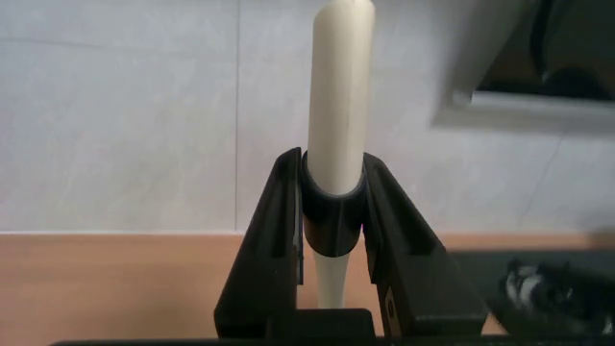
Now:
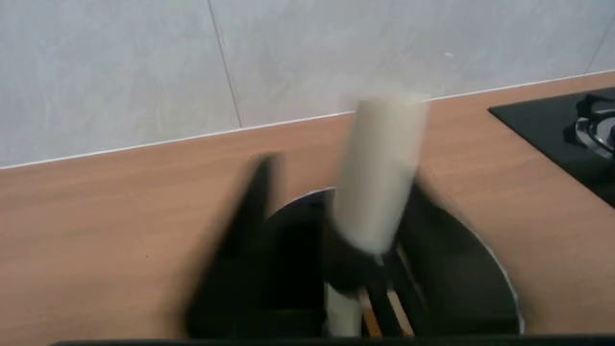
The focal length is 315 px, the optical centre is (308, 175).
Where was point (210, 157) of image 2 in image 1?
[205, 256]
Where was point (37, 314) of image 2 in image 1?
out of view
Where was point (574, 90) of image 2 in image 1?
[508, 245]
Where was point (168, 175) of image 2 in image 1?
[165, 269]
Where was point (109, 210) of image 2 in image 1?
[105, 299]
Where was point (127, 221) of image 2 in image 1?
[122, 313]
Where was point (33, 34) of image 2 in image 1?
[83, 131]
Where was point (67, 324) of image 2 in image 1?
out of view
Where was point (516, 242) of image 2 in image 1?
out of view
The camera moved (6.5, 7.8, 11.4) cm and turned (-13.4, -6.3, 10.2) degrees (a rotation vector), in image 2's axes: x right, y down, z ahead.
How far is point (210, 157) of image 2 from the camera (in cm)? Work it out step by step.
In image 1: (205, 256)
Lens distortion: small
Corrected for the turn = (205, 256) rotated by (13.4, 6.3, -10.2) degrees = (254, 193)
Disparity in x = 254 − 210 = 44 px
Pixels from centre = 254 − 308 = -54 px
Depth = (focal length × move right − pixels from centre × move ahead) / disparity = (315 × 6.5 − (-54) × 11.4) / 44 = (2047.5 − (-615.6)) / 44 = 2663.1 / 44 = 60.5 cm
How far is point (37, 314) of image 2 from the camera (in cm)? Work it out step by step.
In image 1: out of view, so can't triangulate
Depth by eye ≈ 37.1 cm
